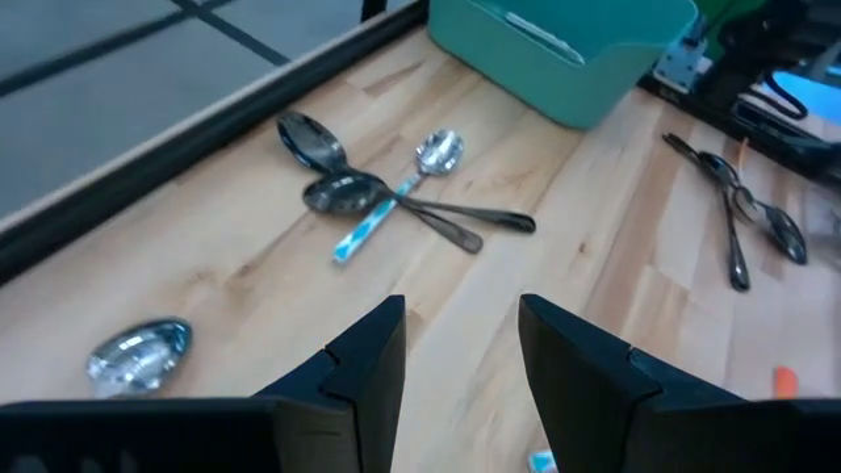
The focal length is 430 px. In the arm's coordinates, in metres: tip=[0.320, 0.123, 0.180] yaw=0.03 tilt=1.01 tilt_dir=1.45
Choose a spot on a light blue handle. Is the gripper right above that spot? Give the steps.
Light blue handle: at (351, 242)
Going straight down, the gripper lands at: (369, 454)
Offset right in the picture: about -0.027 m
Offset up in the picture: about 0.141 m
Picture right, in the arm's axes = (cos(yaw), sin(yaw)) = (cos(0.03), sin(0.03)) = (1.000, 0.030)
Picture up, in the arm's axes = (-sin(yaw), cos(yaw)) = (-0.030, 1.000)
Move = offset right * picture right + offset up * picture up = -0.027 * (1.000, 0.030) + 0.141 * (-0.030, 1.000) = (-0.031, 0.140) m
New position = tip + move = (0.320, 0.123) + (-0.031, 0.140) = (0.289, 0.263) m
Distance to move = sqrt((-0.031)^2 + 0.140^2) = 0.143 m
Lined up (within 0.02 m)? 0.143 >= 0.02, so no
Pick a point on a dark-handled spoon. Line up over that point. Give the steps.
Dark-handled spoon: at (339, 195)
Going straight down, the gripper lands at: (369, 454)
Offset right in the picture: about -0.041 m
Offset up in the picture: about 0.188 m
Picture right, in the arm's axes = (cos(yaw), sin(yaw)) = (cos(0.03), sin(0.03)) = (1.000, 0.030)
Picture up, in the arm's axes = (-sin(yaw), cos(yaw)) = (-0.030, 1.000)
Move = offset right * picture right + offset up * picture up = -0.041 * (1.000, 0.030) + 0.188 * (-0.030, 1.000) = (-0.047, 0.187) m
New position = tip + move = (0.320, 0.123) + (-0.047, 0.187) = (0.273, 0.310) m
Distance to move = sqrt((-0.047)^2 + 0.187^2) = 0.193 m
Lined up before moving (within 0.02 m)? 0.193 >= 0.02, so no
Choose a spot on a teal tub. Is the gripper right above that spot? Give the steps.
Teal tub: at (523, 51)
Going straight down, the gripper lands at: (369, 454)
Offset right in the picture: about 0.122 m
Offset up in the picture: about 0.374 m
Picture right, in the arm's axes = (cos(yaw), sin(yaw)) = (cos(0.03), sin(0.03)) = (1.000, 0.030)
Picture up, in the arm's axes = (-sin(yaw), cos(yaw)) = (-0.030, 1.000)
Move = offset right * picture right + offset up * picture up = 0.122 * (1.000, 0.030) + 0.374 * (-0.030, 1.000) = (0.111, 0.378) m
New position = tip + move = (0.320, 0.123) + (0.111, 0.378) = (0.431, 0.501) m
Distance to move = sqrt(0.111^2 + 0.378^2) = 0.394 m
Lined up (within 0.02 m)? 0.394 >= 0.02, so no
